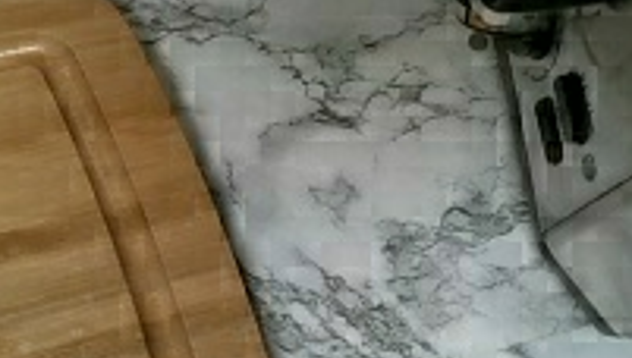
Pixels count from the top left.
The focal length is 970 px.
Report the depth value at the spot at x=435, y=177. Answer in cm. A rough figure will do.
27 centimetres.
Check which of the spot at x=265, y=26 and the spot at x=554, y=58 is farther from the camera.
The spot at x=265, y=26.
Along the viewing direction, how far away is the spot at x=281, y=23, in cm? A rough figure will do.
28 centimetres.
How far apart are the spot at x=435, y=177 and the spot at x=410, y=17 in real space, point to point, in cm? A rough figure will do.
5 centimetres.
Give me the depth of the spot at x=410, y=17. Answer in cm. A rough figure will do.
28 centimetres.
